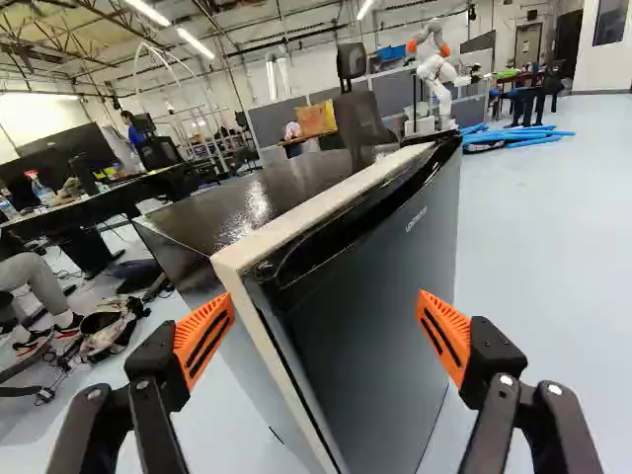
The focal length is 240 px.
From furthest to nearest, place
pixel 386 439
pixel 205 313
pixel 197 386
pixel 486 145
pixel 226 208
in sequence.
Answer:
1. pixel 486 145
2. pixel 197 386
3. pixel 386 439
4. pixel 226 208
5. pixel 205 313

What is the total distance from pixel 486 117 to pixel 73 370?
16.950ft

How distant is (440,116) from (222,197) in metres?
3.14

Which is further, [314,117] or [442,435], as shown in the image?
[314,117]

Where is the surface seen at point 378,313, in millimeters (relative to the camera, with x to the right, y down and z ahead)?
(63, 80, 279)

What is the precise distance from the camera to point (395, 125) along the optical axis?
344.0cm

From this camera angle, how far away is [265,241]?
0.20m

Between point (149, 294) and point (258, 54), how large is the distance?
25.898ft

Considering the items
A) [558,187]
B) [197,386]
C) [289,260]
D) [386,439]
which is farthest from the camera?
[558,187]

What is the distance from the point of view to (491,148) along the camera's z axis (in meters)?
3.14

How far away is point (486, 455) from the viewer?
0.08 meters

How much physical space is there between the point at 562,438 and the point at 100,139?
2533 millimetres

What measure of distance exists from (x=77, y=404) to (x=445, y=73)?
3412 millimetres

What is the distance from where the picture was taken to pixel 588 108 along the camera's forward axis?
4164 mm

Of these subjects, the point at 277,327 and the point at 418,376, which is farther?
the point at 418,376

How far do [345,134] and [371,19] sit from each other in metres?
7.84

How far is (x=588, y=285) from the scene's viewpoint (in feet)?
3.37

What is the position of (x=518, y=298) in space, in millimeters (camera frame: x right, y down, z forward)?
(868, 236, 1048)

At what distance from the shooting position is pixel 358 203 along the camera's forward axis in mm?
244

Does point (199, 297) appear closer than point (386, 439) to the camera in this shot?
Yes

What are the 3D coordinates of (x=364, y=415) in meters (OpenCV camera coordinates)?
(0.050, 0.218, 0.302)

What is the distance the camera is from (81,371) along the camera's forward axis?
1.22 metres

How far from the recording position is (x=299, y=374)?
21.1 centimetres
